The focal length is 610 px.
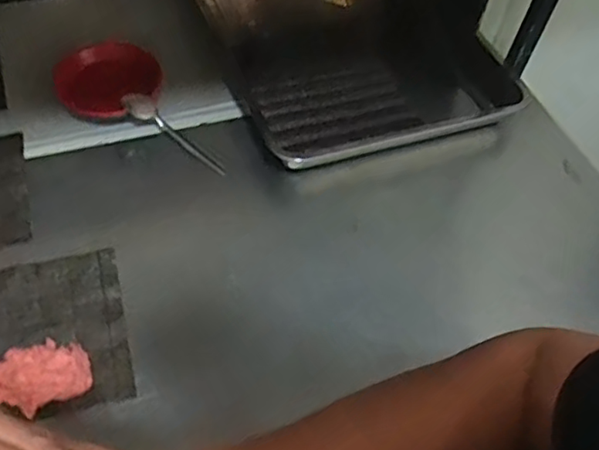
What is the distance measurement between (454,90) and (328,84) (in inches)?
10.33

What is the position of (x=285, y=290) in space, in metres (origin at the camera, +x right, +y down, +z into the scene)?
(-0.015, 0.074, 0.694)

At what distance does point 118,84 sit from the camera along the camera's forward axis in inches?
31.70

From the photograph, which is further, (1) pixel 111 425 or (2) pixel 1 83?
(2) pixel 1 83

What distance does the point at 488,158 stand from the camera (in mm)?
909

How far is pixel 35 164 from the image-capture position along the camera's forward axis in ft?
2.52

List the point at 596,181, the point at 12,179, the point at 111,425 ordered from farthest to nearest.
the point at 596,181 → the point at 12,179 → the point at 111,425

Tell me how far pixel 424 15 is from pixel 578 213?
401 mm

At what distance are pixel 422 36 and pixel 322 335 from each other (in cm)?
57.3

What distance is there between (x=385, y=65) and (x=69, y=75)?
0.55 meters

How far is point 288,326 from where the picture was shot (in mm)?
702

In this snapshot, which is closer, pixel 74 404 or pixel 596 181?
pixel 74 404

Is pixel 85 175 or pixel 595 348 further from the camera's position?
pixel 85 175

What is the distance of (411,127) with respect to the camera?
0.79 metres

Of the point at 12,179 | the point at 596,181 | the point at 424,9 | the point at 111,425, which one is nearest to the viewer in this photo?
the point at 111,425

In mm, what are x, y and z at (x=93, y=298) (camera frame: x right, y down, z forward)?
(-224, 80, 670)

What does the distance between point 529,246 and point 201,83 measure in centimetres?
56.3

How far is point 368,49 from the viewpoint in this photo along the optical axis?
3.642 feet

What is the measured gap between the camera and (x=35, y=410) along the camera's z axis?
584 mm

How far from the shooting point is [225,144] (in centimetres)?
78.8

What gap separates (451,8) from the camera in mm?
954

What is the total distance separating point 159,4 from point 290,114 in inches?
14.72

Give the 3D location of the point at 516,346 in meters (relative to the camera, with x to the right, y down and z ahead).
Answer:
(0.124, 0.069, 0.350)
